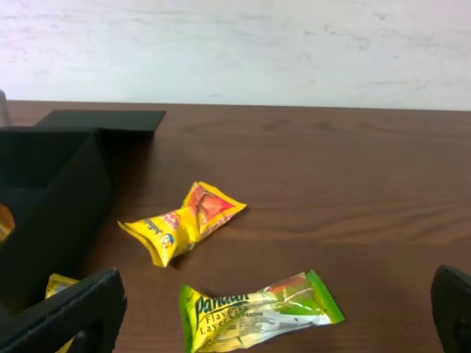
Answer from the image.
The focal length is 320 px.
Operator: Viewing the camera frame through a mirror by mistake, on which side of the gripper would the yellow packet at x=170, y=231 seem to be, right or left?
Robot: right
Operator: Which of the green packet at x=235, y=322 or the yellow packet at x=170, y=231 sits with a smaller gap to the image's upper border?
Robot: the yellow packet
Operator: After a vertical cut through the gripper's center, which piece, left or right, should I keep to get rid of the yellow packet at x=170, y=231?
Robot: right
